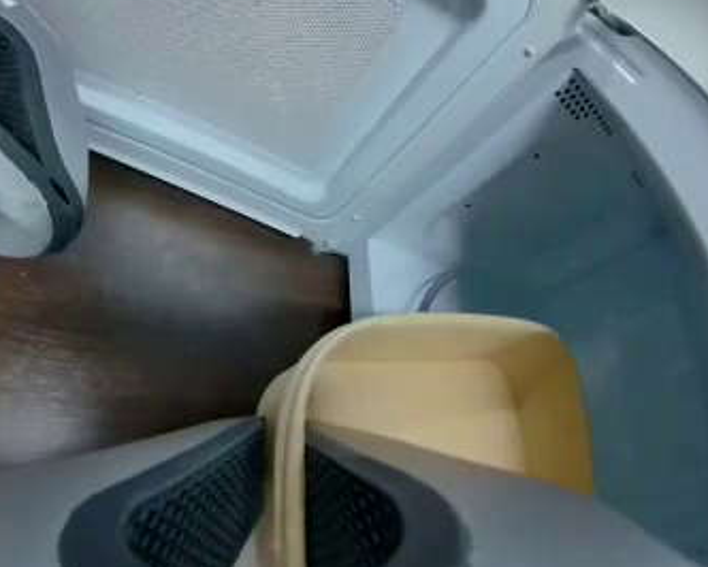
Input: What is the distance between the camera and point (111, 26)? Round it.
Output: 12 centimeters.
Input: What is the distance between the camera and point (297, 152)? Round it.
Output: 20 centimeters.
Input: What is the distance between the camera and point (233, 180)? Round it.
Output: 21 centimeters.
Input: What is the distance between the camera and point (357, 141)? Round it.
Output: 19 centimeters.
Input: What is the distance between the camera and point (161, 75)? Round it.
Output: 15 centimeters.
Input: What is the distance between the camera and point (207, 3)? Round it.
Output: 12 centimeters.
